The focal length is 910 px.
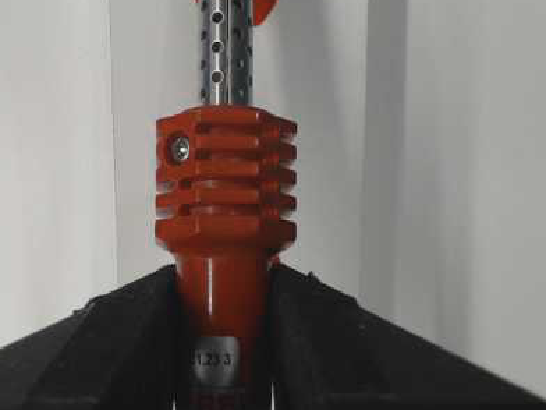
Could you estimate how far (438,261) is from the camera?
226 mm

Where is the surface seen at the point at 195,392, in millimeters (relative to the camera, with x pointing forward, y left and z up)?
(145, 12, -30)

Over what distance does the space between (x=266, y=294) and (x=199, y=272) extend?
1.2 centimetres

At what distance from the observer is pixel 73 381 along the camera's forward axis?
88 mm

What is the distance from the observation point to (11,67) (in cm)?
20.5

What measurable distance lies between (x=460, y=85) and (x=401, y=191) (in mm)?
28

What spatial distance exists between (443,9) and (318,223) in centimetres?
5.8

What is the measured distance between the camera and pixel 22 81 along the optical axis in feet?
0.676

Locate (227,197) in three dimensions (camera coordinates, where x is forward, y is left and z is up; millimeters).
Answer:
(147, 7, 1)

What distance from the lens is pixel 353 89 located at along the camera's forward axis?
21.0 cm

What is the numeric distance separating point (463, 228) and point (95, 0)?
103mm

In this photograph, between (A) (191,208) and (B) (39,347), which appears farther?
(A) (191,208)

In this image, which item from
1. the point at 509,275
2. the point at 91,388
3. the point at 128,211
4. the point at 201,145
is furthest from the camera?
the point at 509,275

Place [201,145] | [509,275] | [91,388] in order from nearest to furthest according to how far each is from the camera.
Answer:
1. [91,388]
2. [201,145]
3. [509,275]

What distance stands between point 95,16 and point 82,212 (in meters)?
0.045

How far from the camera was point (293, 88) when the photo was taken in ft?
0.677

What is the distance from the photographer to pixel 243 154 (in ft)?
0.493

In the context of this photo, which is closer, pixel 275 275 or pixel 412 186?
pixel 275 275

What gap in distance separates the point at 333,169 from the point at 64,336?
114mm

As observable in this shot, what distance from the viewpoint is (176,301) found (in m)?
0.150

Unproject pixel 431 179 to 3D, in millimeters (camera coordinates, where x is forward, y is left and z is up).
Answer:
(223, -38, 6)

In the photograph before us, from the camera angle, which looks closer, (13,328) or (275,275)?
(275,275)

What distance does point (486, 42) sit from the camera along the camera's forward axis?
8.65 inches
